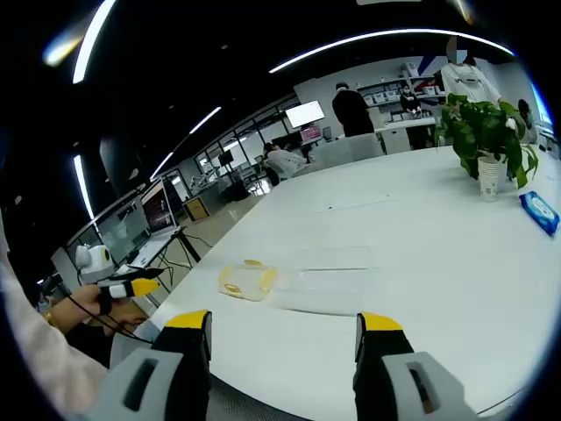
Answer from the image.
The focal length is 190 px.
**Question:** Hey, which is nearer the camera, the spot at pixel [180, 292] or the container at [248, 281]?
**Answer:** Closer: the container at [248, 281]

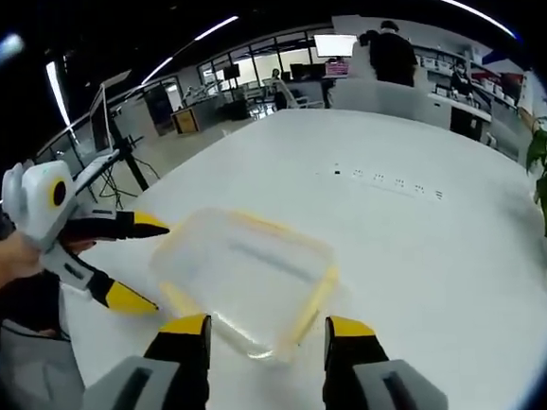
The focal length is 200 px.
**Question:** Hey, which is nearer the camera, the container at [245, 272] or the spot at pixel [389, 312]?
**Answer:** Closer: the spot at pixel [389, 312]

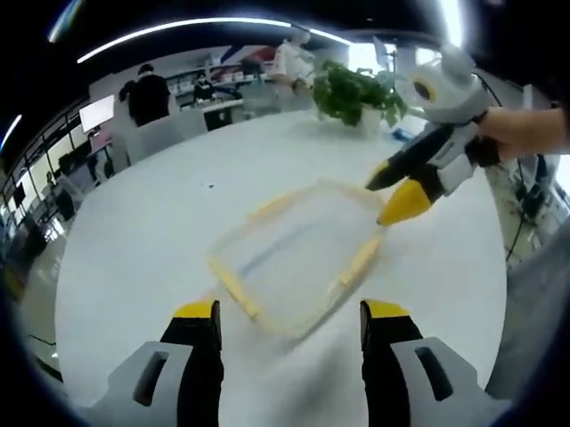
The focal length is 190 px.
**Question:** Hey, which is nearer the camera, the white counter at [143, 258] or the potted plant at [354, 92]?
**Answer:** Closer: the white counter

